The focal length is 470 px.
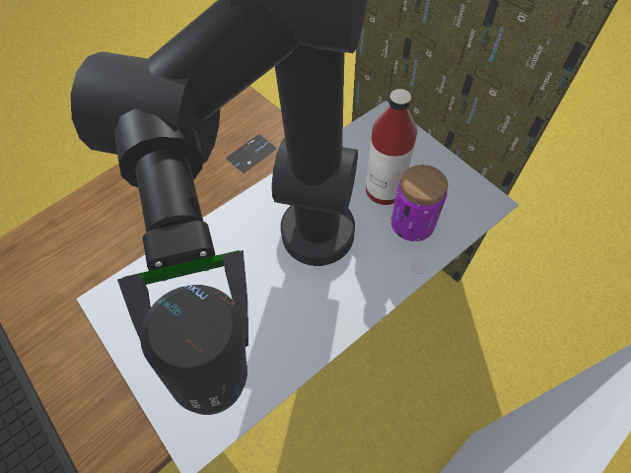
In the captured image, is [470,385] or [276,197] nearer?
[276,197]

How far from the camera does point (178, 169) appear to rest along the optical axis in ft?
1.312

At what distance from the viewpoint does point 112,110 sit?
41.5 centimetres

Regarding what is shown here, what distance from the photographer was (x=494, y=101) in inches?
39.58

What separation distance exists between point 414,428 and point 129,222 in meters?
0.989

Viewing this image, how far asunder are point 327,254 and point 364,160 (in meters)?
0.236

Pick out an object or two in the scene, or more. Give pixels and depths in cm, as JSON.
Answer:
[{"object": "bottle", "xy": [390, 149], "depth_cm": 71.8}, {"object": "card", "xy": [250, 153], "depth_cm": 91.6}, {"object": "jar", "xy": [419, 202], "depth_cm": 70.8}]

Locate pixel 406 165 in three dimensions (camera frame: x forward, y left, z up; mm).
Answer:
(763, -147, 115)

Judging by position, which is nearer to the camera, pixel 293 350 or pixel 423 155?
pixel 293 350

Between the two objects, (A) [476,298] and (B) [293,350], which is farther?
(A) [476,298]

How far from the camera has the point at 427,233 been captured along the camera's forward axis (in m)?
0.783

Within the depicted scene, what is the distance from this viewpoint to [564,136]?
190.3 cm

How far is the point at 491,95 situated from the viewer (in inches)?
39.43

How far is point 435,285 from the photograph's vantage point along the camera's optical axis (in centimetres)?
158.4

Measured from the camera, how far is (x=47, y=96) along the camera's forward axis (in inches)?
82.25

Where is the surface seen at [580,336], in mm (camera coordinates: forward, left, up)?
(1484, -831, -314)

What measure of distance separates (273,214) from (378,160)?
0.212 meters

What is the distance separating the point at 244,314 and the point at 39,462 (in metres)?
0.487
